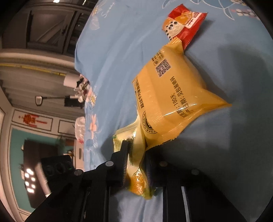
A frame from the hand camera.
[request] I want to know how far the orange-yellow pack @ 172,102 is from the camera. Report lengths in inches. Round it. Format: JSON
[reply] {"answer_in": 3}
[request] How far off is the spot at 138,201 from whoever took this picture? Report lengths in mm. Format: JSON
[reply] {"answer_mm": 103}
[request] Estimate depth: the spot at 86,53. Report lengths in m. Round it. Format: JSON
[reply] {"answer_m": 0.46}
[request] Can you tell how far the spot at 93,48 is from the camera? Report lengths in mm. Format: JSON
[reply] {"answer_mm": 419}
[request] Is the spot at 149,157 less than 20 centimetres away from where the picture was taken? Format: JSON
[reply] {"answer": true}
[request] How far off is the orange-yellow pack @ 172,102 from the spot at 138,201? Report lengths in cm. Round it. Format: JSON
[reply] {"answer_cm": 13}
